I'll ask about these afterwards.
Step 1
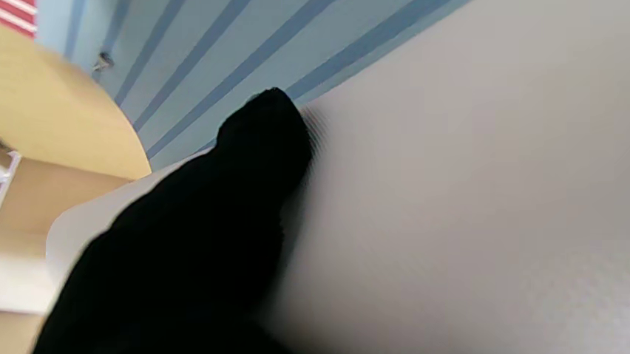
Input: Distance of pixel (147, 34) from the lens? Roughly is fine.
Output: 187 millimetres.
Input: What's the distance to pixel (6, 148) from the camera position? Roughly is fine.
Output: 414 millimetres.
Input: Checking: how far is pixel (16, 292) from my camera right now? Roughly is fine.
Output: 436 millimetres.
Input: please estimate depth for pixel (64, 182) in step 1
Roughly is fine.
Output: 455 millimetres.
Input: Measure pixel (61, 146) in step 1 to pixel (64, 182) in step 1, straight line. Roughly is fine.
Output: 95 millimetres.
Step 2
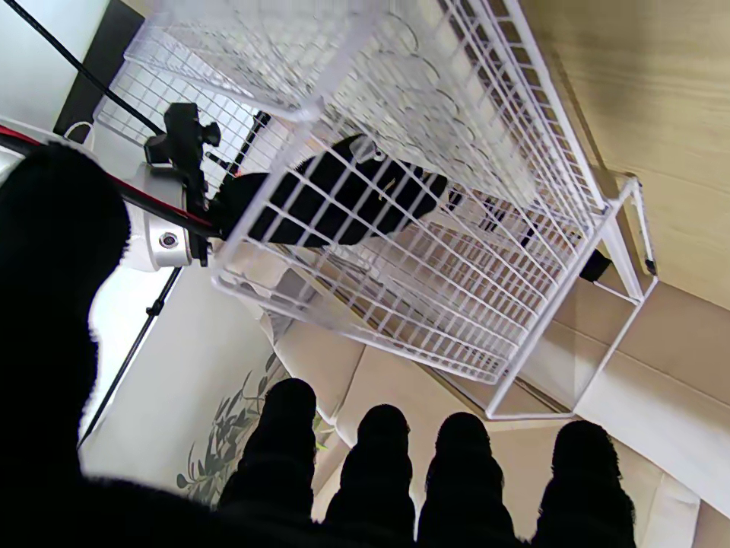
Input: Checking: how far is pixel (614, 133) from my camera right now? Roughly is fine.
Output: 210 millimetres.
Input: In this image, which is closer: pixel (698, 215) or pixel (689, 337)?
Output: Pixel (698, 215).
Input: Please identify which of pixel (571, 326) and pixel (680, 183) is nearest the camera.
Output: Pixel (680, 183).
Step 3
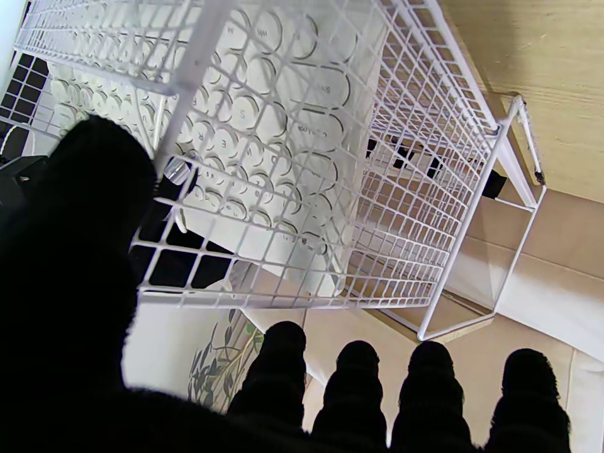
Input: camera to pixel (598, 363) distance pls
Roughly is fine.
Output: 353 millimetres.
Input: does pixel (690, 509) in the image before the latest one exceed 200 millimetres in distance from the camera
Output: Yep.
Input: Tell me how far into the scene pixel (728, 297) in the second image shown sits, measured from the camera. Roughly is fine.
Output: 343 millimetres.
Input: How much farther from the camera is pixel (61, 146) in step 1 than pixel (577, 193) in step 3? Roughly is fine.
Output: 58 millimetres.
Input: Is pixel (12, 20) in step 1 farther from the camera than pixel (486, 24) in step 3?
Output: Yep.
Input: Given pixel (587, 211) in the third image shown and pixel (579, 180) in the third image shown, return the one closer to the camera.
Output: Pixel (579, 180) in the third image shown.
